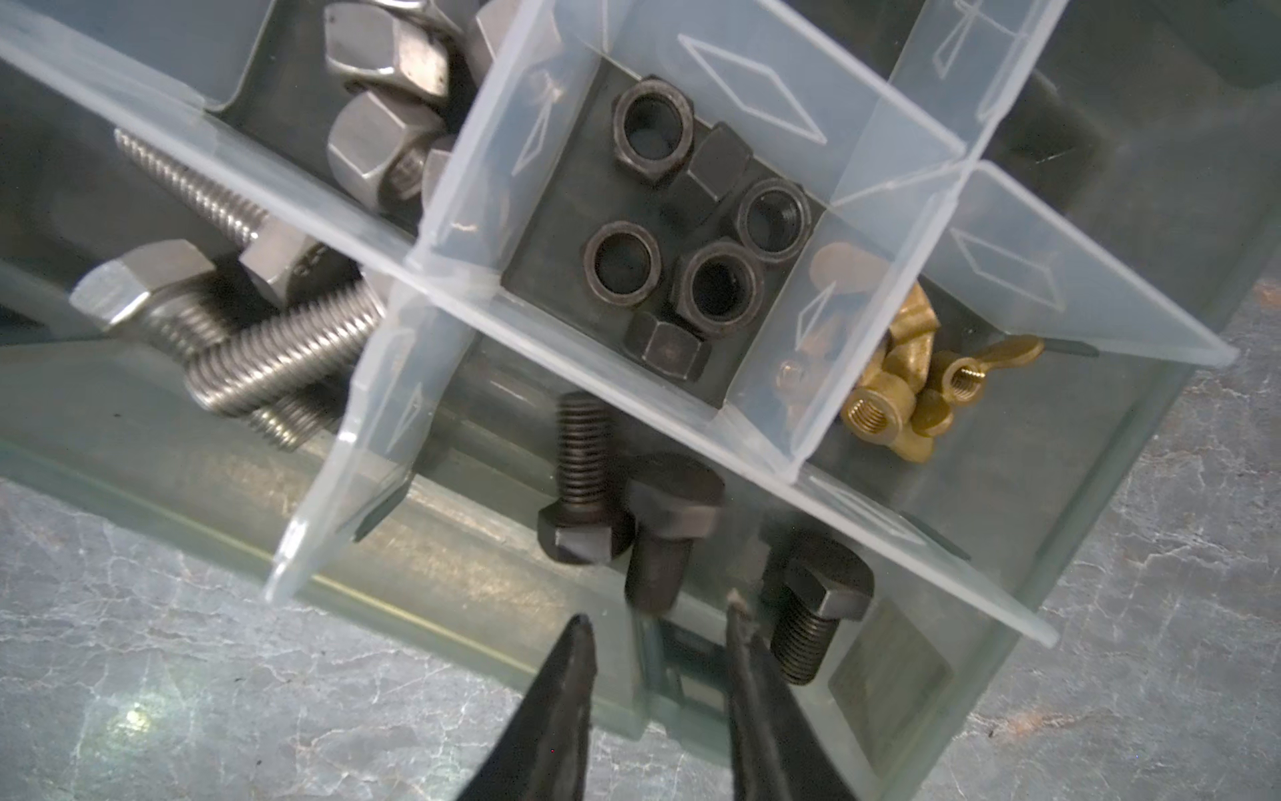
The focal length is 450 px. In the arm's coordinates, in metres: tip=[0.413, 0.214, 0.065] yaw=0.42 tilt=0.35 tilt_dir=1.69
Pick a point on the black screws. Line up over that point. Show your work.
Black screws: pixel (590, 498)
Spot straight below the gripper: (657, 582)
Gap right in the image ≈ -0.017 m
Gap up in the image ≈ 0.020 m
Image right, in the arm's axes = (cos(yaw), sin(yaw)) = (cos(0.42), sin(0.42)) = (0.913, 0.408)
Image up, in the arm's axes = (-sin(yaw), cos(yaw)) = (-0.408, 0.913)
Move = gap right * image right + gap up * image up = -0.017 * (0.913, 0.408) + 0.020 * (-0.408, 0.913) = (-0.024, 0.011) m
Target = tip + move = (0.413, 0.214) + (-0.024, 0.011) = (0.389, 0.225) m
Distance to move = sqrt((-0.024)^2 + 0.011^2) = 0.026 m
Lined up to begin with (within 0.02 m)? 0.026 >= 0.02, so no
